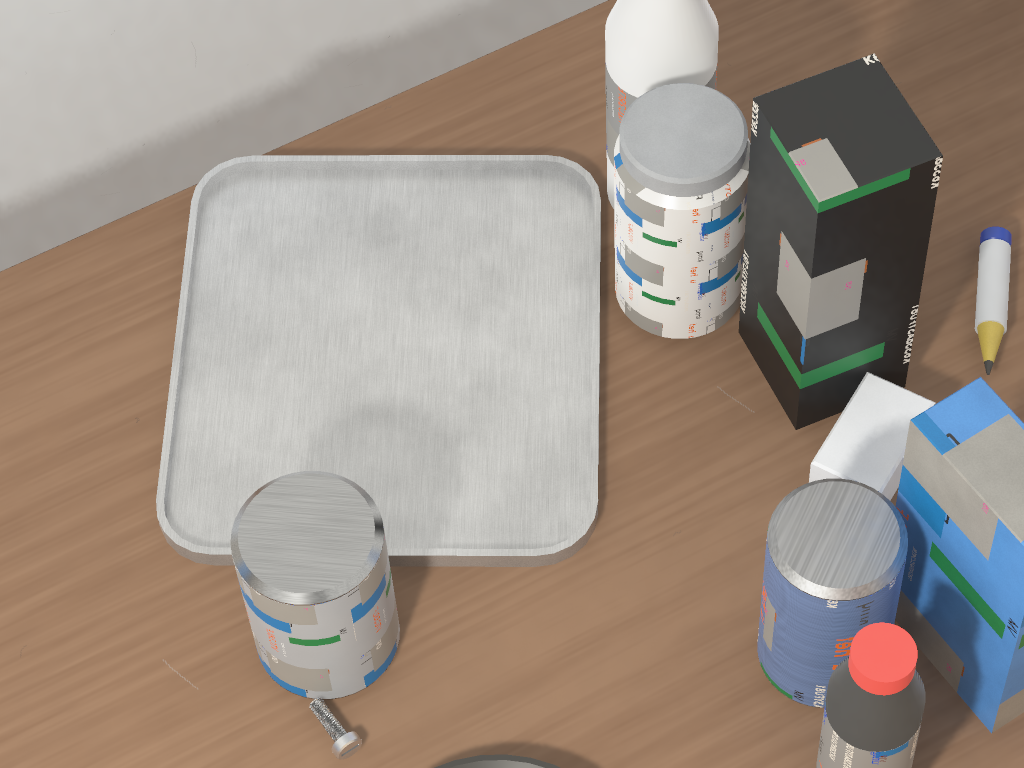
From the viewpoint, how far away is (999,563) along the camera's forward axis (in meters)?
1.176

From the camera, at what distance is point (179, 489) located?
138.0 cm

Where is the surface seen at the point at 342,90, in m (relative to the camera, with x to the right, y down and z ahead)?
(-0.121, -0.210, 1.846)

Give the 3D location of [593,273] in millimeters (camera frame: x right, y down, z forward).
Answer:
(45, -61, 1435)

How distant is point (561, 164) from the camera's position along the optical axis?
4.853ft

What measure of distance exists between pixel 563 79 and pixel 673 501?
11.63 inches

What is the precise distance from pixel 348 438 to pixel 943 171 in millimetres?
378

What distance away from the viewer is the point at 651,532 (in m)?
1.358

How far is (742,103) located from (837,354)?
0.754 ft

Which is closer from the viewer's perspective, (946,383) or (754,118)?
(754,118)

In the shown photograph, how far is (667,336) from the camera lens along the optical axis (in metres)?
1.416

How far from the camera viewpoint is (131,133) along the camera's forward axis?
1.767m

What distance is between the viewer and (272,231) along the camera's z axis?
1.471 m

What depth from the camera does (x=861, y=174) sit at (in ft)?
4.017

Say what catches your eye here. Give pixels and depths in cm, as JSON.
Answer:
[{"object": "can", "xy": [826, 581], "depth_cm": 120.0}, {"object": "jar", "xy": [680, 210], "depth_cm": 131.8}]

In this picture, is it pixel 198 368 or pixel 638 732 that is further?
pixel 198 368

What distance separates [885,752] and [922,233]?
26.1 cm

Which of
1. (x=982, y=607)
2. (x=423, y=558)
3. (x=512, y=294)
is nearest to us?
(x=982, y=607)
